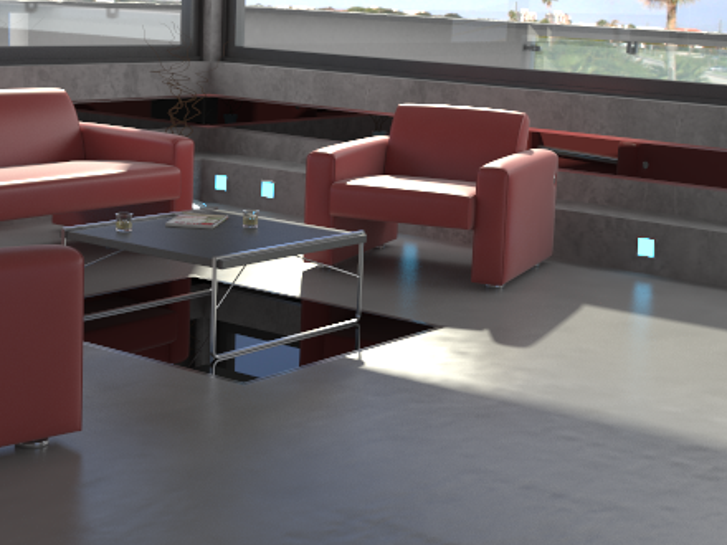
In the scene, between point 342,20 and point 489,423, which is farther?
point 342,20

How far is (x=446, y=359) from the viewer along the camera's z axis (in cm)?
632

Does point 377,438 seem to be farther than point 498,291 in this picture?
No

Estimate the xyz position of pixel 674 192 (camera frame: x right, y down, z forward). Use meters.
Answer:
(1.86, -0.48, 8.69)

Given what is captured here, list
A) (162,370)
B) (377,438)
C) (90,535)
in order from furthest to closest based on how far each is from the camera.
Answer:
1. (162,370)
2. (377,438)
3. (90,535)

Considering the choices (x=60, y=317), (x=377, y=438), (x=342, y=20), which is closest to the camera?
(x=60, y=317)

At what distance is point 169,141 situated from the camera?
836 centimetres

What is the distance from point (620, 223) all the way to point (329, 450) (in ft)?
12.9

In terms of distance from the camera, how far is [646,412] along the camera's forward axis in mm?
5644

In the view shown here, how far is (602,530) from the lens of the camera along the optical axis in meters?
4.39

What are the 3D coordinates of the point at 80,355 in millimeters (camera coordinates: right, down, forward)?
(-949, 278, 4949)

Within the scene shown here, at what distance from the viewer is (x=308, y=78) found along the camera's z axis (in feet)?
33.7

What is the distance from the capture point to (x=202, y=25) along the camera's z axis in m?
10.8

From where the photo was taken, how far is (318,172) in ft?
26.3

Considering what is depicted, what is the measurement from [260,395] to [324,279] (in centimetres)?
227

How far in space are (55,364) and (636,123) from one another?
192 inches

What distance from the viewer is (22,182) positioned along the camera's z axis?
7.43 metres

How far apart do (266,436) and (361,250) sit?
6.18 feet

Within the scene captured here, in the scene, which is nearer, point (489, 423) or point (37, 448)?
point (37, 448)

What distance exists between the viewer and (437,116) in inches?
338

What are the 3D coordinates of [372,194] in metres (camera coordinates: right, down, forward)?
(0.05, -0.42, 7.82)

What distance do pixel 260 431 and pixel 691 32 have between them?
15.2ft

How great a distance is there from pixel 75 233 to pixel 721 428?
9.69 feet
